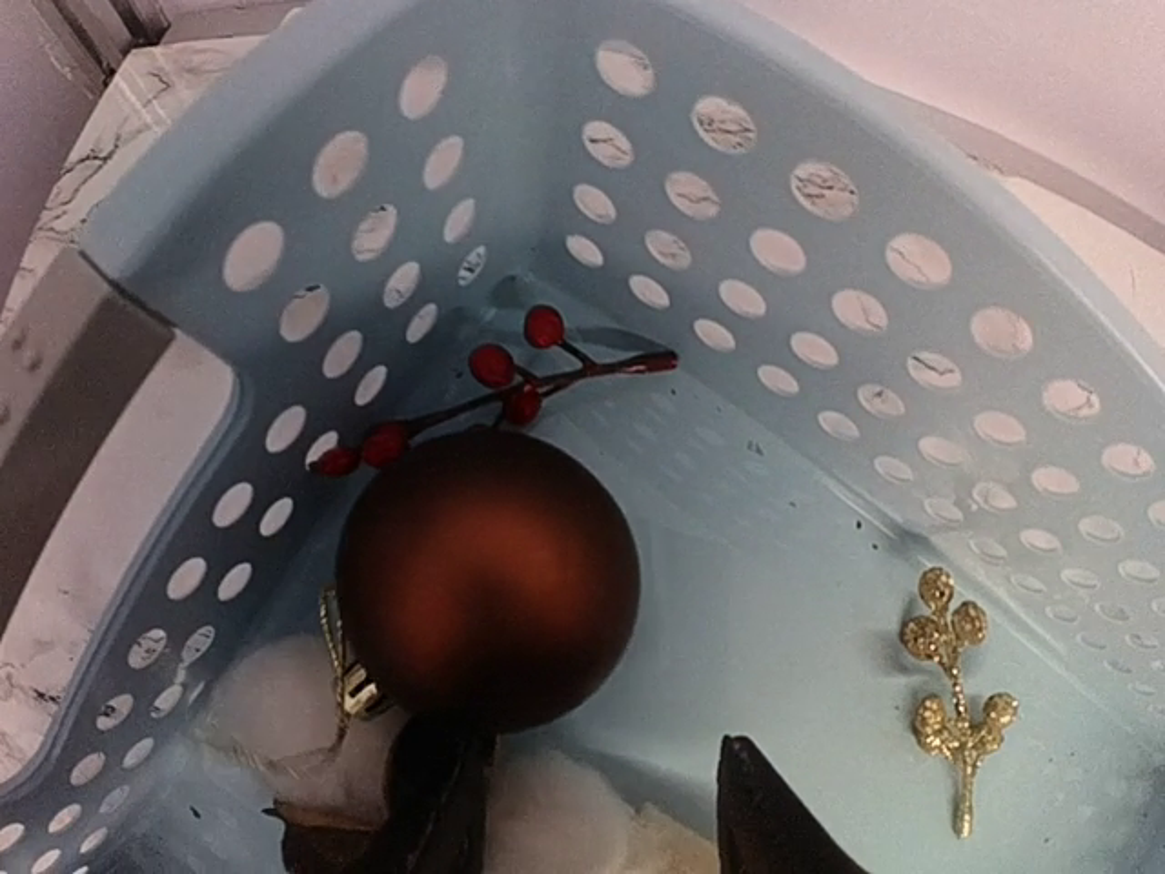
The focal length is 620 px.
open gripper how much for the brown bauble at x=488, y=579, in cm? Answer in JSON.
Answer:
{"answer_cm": 5.0}
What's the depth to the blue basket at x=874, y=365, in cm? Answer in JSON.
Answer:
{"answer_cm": 9.1}
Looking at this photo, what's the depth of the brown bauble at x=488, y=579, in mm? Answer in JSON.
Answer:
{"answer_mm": 88}
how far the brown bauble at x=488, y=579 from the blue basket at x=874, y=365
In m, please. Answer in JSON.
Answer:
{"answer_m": 0.069}
